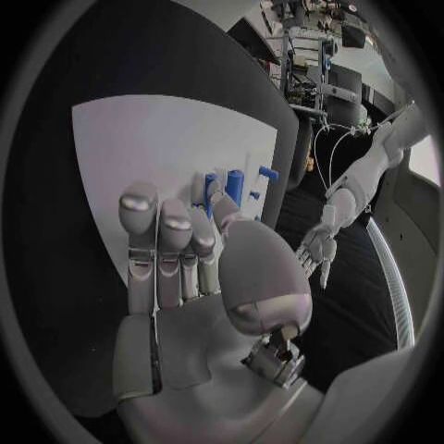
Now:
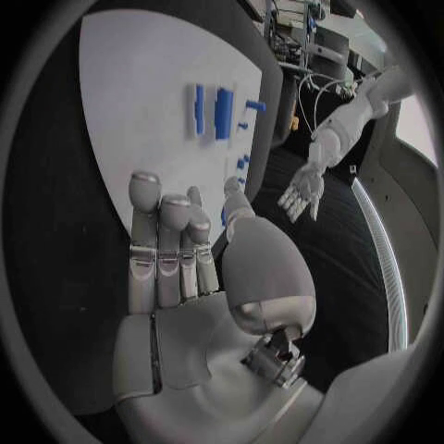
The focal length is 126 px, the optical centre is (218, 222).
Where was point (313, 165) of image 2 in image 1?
[326, 226]
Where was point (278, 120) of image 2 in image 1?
[294, 164]
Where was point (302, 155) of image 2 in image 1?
[316, 197]
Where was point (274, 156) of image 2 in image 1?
[289, 197]
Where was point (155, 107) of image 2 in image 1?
[161, 200]
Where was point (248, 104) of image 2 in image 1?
[261, 172]
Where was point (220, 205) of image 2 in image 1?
hidden
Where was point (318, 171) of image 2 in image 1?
[331, 232]
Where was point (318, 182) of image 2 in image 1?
[331, 244]
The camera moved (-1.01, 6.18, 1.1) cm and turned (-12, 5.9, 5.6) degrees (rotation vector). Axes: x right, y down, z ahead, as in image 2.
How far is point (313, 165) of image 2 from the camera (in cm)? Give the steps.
Match in image 1: (326, 226)
Lens distortion: too large to triangulate
Depth ~ 31.0 cm
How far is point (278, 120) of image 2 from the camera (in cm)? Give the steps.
Match in image 1: (294, 164)
Lens distortion: too large to triangulate
Depth ~ 112.2 cm
